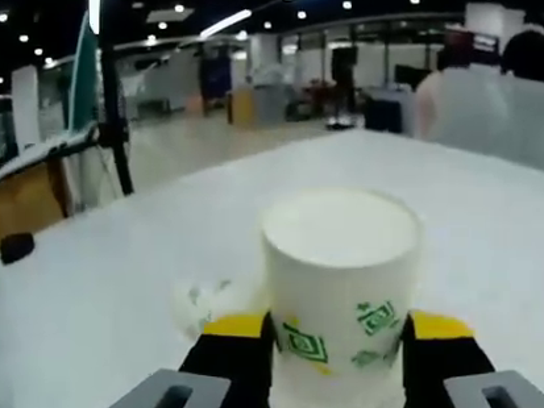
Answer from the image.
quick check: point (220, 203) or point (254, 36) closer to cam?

point (220, 203)

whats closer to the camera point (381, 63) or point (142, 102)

point (381, 63)

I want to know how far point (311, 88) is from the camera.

approximately 18 ft

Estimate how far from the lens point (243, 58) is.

approximately 18 ft

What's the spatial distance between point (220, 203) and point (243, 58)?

approximately 19 ft

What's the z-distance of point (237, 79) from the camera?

approximately 18 ft

